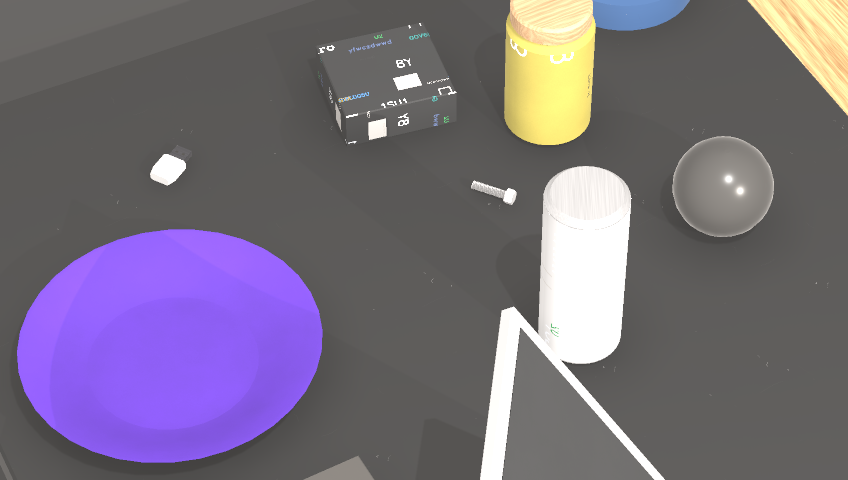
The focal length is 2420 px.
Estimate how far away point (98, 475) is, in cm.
148.6
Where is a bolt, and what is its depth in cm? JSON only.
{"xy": [497, 192], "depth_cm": 163.6}
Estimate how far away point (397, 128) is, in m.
1.678
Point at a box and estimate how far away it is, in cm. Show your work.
Position in the image: (385, 84)
Edge pixels: (327, 97), (445, 69)
Span in the image = sqrt((445 - 327)^2 + (97 - 69)^2) = 121 px
Actual span ≈ 8.4 cm
Depth = focal length * actual span / span in the image = 2420 * 8.4 / 121 = 168.0 cm
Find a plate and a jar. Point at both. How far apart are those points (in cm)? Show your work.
Plate: at (169, 346), depth ≈ 155.0 cm
Jar: at (549, 69), depth ≈ 161.4 cm
Difference across the image ≈ 30.7 cm
Depth difference = 161.4 - 155.0 = 6.4 cm
Distance = sqrt(difference across the image^2 + depth difference^2) = sqrt(30.7^2 + 6.4^2) = 31.4 cm
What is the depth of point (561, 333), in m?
1.520
